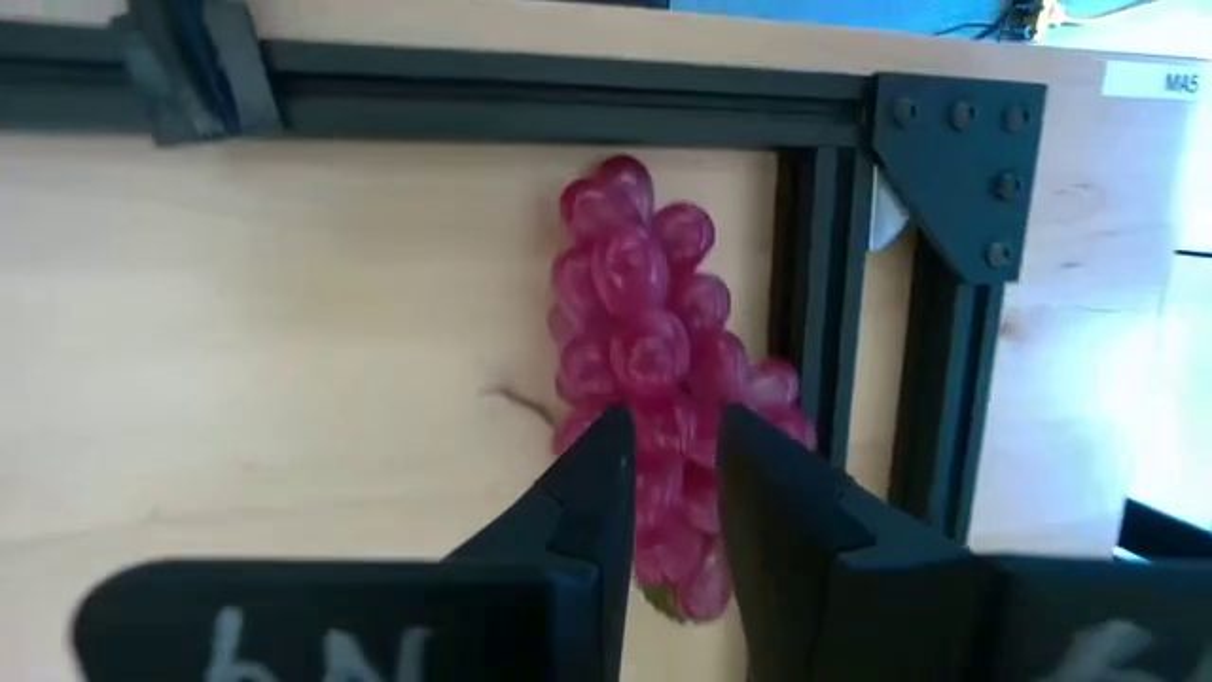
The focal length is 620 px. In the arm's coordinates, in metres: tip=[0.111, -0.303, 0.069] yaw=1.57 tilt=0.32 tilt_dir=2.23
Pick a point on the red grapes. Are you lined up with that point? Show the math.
Red grapes: at (652, 360)
Spot straight below the gripper: (606, 394)
Error right in the picture ≈ 0.009 m
Error up in the picture ≈ 0.008 m
Picture right, in the arm's axes = (cos(yaw), sin(yaw)) = (cos(1.57), sin(1.57)) = (0.001, 1.000)
Picture up, in the arm's axes = (-sin(yaw), cos(yaw)) = (-1.000, 0.001)
Move = error right * picture right + error up * picture up = 0.009 * (0.001, 1.000) + 0.008 * (-1.000, 0.001) = (-0.008, 0.009) m
New position = tip + move = (0.111, -0.303) + (-0.008, 0.009) = (0.103, -0.294) m
Distance to move = sqrt((-0.008)^2 + 0.009^2) = 0.012 m
Lined up (within 0.02 m)? 0.012 < 0.02, so yes
